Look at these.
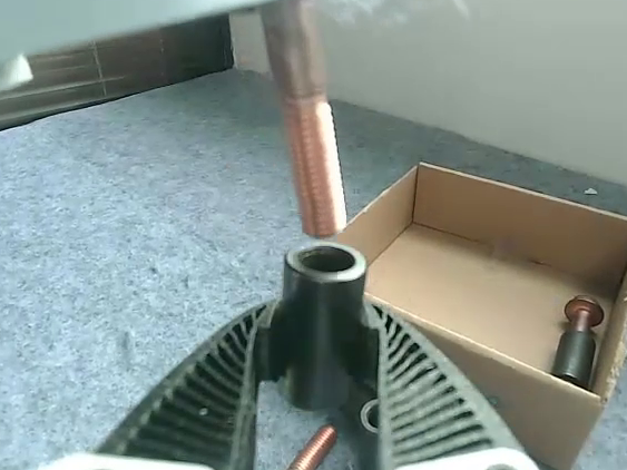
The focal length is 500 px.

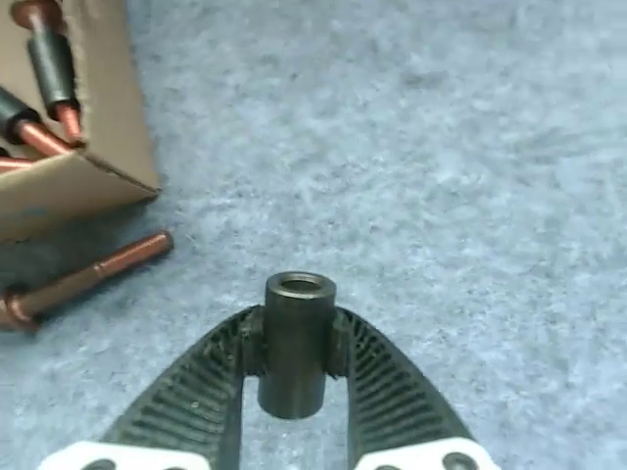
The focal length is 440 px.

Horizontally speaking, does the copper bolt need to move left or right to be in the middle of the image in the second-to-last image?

left

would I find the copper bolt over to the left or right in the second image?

left

